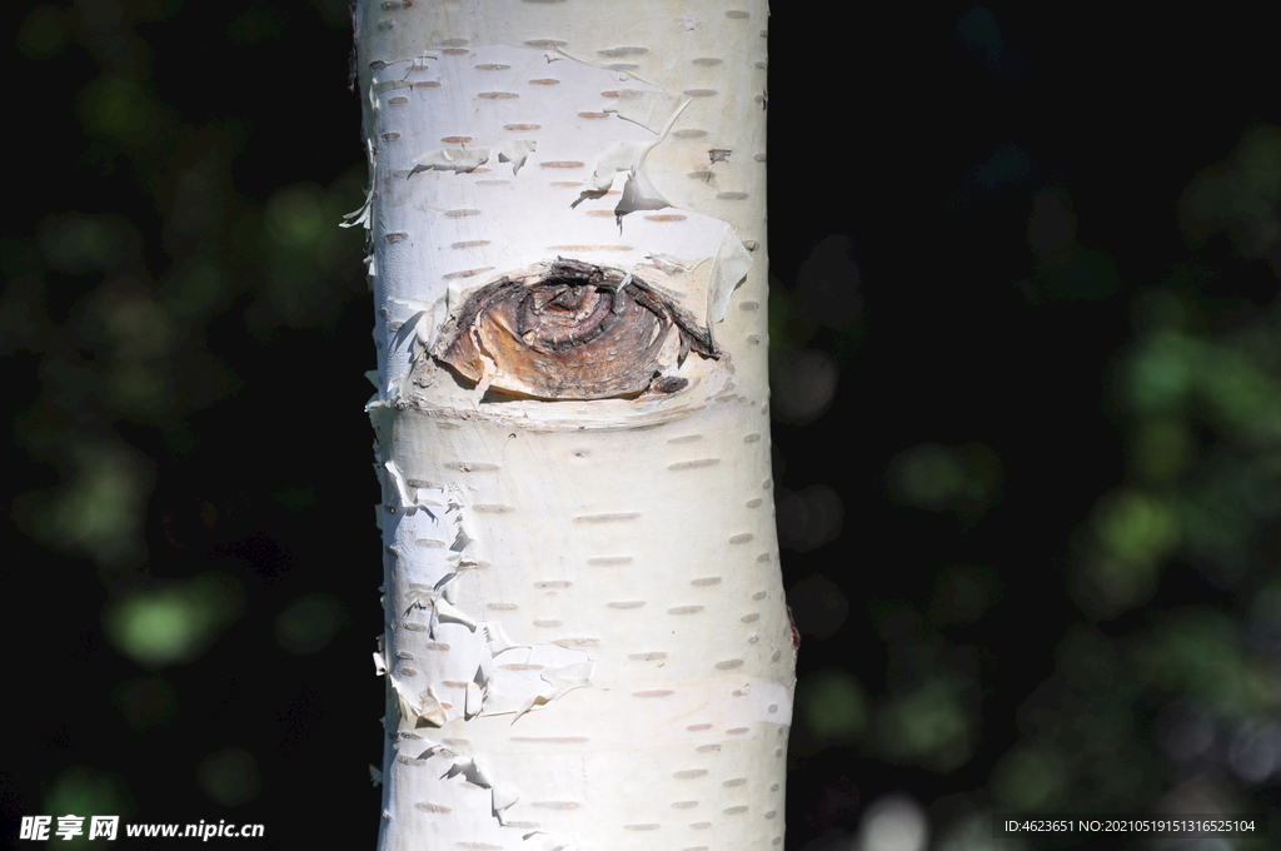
- Determine the distance from the dark tree knot near column 571, row 334 to the surface at column 443, row 232. Measure in m. Just the number.
= 0.053
- Determine the distance from the surface at column 538, row 113 to the surface at column 440, row 9. Measure in m. Just the number.
= 0.044
- Estimate depth: the surface at column 538, row 113. Measure in m. Just the number.
= 0.388
- Can you tell how far the dark tree knot near column 571, row 334 is from the camera? Measure in m. Just the number.
= 0.382
- From this vantage point, how far off is the surface at column 443, row 232? Measure in m. Just the number.
= 0.396
- What distance separates the surface at column 440, row 9 from the camera? Measure in m. Just the number.
= 0.391
